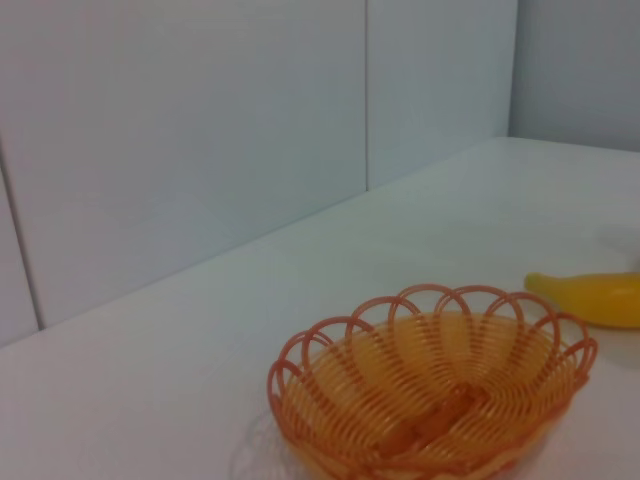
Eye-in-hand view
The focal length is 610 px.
What's the z-distance of point (354, 341) from the camera?
Answer:
Close to 34.4 cm.
Please tell me the depth of point (294, 264) as seen from the camera.
Answer:
Estimated at 52.0 cm.
Range to point (429, 117)?
Answer:
Looks like 75.5 cm.
how far is it point (94, 335) to point (484, 256)
Answer:
About 31.6 cm apart.
Point (520, 113): how much farther than point (47, 155)?
Answer:
Roughly 52.3 cm.
Give me the range from the camera to point (94, 335).
Answer:
The camera is 42.5 cm from point (94, 335).
I want to know how far point (354, 341) is from point (520, 113).
Answer:
About 69.4 cm.
What's the camera's distance to point (484, 256)?
Answer:
51.9 cm.
